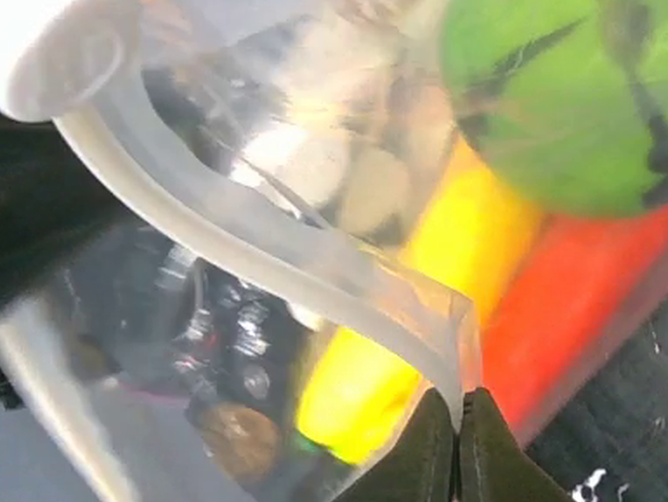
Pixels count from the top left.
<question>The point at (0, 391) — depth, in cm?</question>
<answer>35.1 centimetres</answer>
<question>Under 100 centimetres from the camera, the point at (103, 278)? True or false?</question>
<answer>True</answer>
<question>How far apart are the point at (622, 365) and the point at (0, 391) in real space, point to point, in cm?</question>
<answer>26.6 centimetres</answer>
